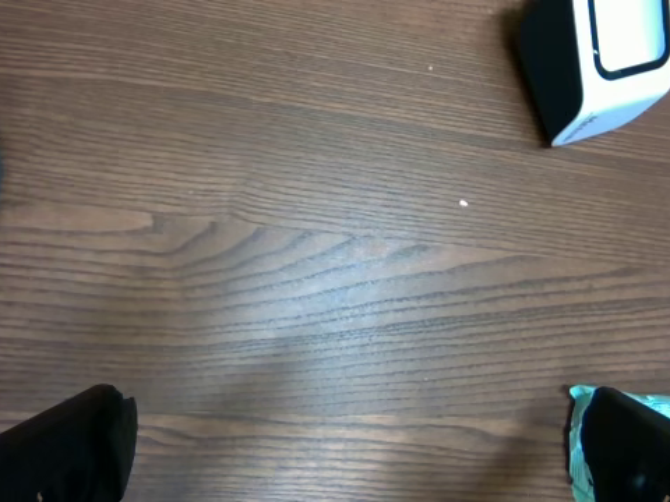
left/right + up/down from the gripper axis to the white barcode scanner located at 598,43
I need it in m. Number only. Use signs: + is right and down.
[0.172, -0.066]

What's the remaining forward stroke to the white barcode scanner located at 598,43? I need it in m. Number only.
0.264

